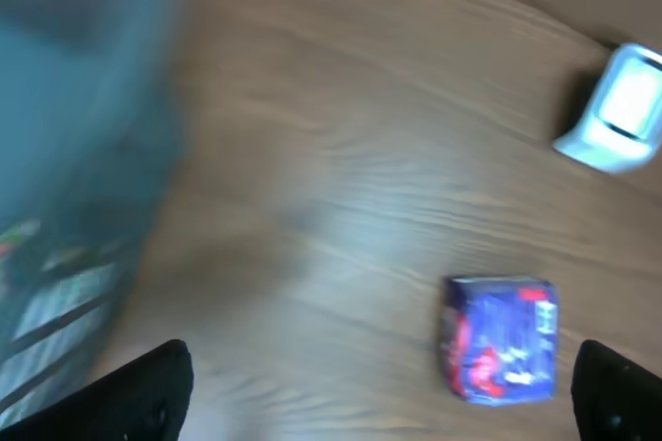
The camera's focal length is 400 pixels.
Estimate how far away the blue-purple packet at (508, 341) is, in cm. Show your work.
Actual size ~ 12.6 cm
Opposite edges: (443, 341), (557, 341)
Size in the image = 557 - 443 = 114 px
Depth = focal length * actual size / size in the image = 400 * 12.6 / 114 = 44.2 cm
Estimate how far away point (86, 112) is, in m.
0.368
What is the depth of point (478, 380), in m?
0.420
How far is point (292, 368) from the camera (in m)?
0.434
